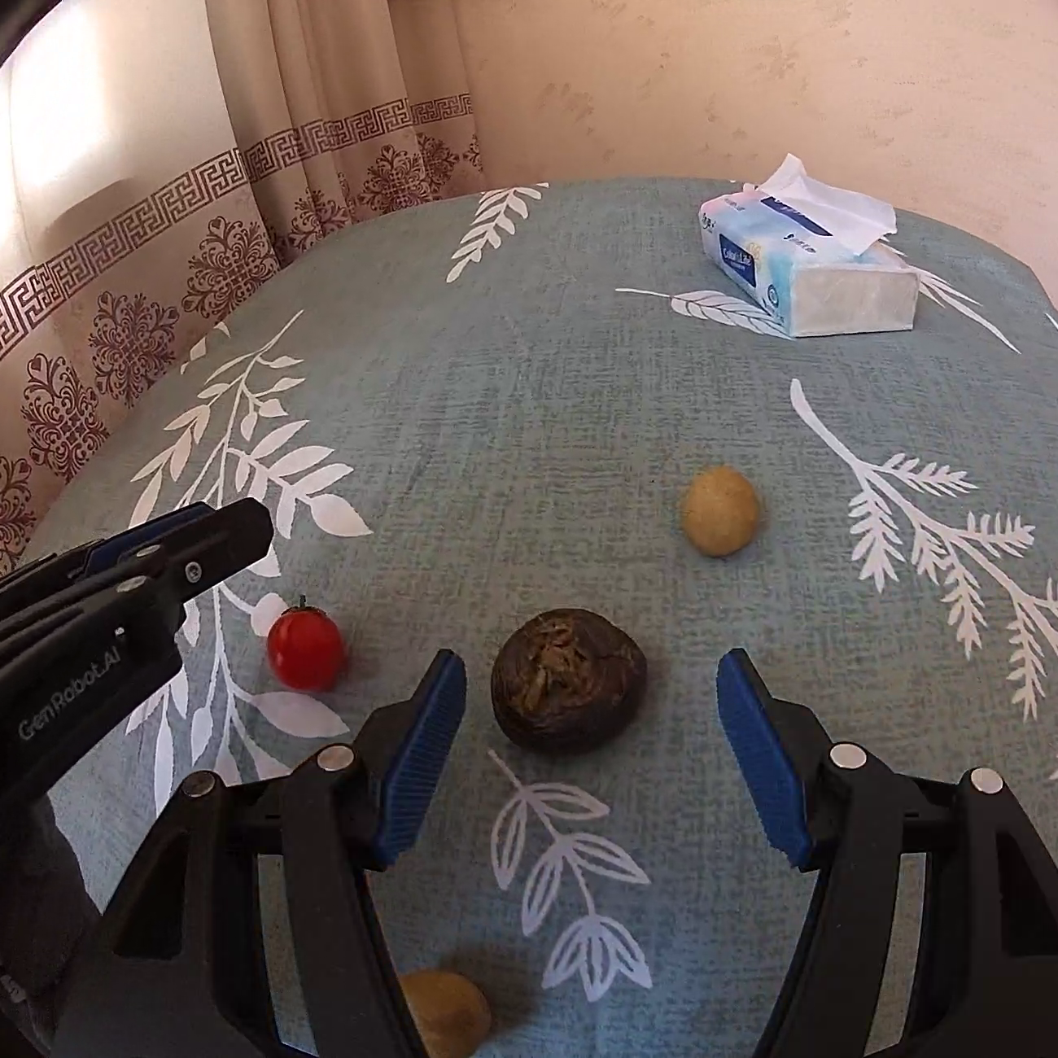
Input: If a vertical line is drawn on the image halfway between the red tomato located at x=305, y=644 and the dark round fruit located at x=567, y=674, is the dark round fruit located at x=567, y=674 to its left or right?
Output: Right
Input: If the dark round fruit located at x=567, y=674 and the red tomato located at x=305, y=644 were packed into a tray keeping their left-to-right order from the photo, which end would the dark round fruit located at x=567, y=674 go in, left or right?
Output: Right
